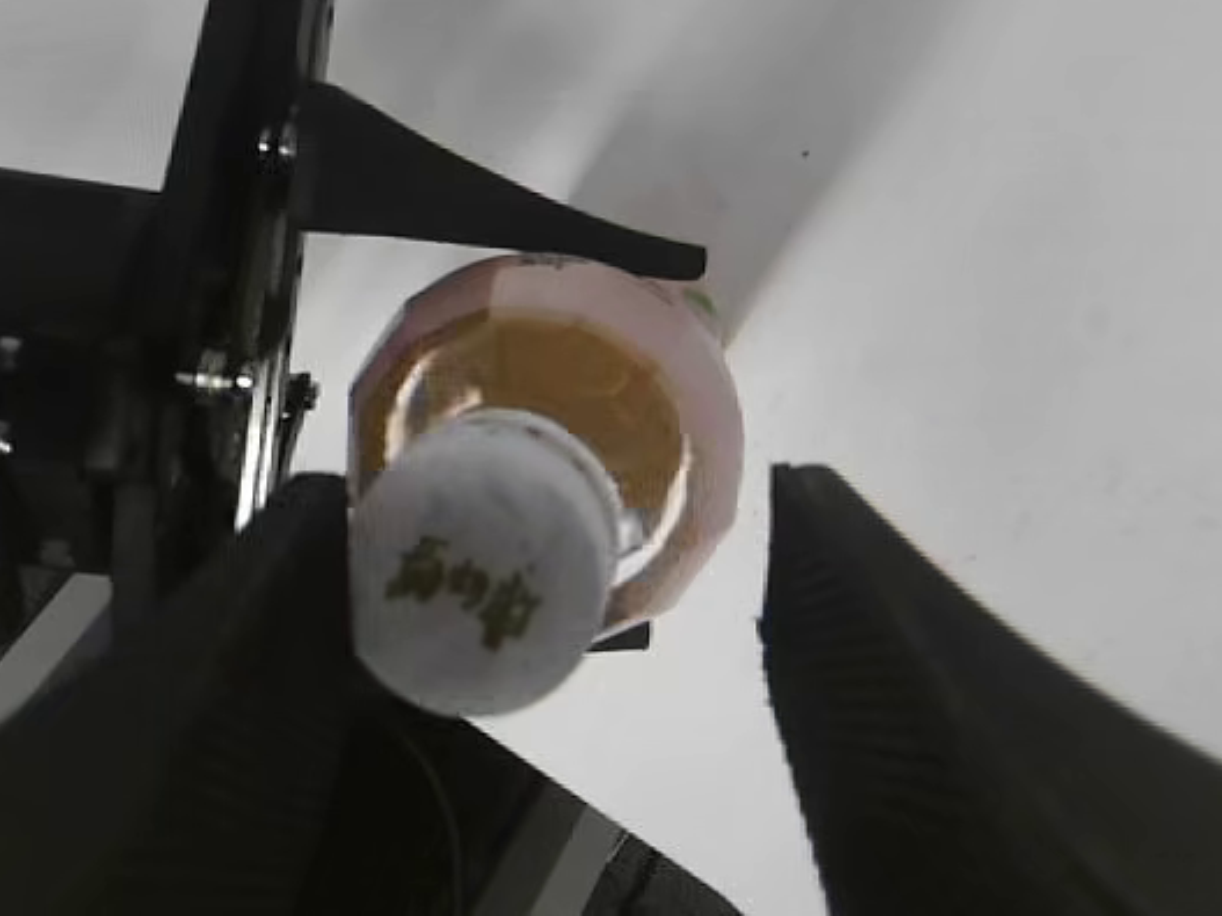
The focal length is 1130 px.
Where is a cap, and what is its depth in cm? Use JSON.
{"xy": [488, 532], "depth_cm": 11.6}
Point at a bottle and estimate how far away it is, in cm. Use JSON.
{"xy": [546, 469], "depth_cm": 11.9}
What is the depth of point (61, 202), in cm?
17.4
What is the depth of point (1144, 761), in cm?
7.0
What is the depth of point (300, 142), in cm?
17.7
